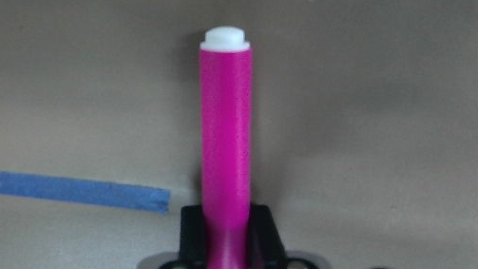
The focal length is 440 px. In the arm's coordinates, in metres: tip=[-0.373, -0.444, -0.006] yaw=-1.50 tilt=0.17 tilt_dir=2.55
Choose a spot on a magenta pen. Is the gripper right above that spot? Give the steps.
Magenta pen: pixel (224, 54)
Spot straight below the gripper: (224, 233)
Gap right in the picture ≈ 0.001 m
Gap up in the picture ≈ 0.069 m
Picture right, in the arm's axes = (cos(yaw), sin(yaw)) = (cos(-1.50), sin(-1.50)) = (0.071, -0.997)
Picture up, in the arm's axes = (-sin(yaw), cos(yaw)) = (0.997, 0.071)
Move = gap right × picture right + gap up × picture up = 0.001 × (0.071, -0.997) + 0.069 × (0.997, 0.071) = (0.069, 0.004) m
Target = tip + move = (-0.373, -0.444) + (0.069, 0.004) = (-0.304, -0.440) m
Length of the move = √(0.069² + 0.004²) = 0.069 m
Lined up (within 0.02 m)? 0.069 ≥ 0.02, so no
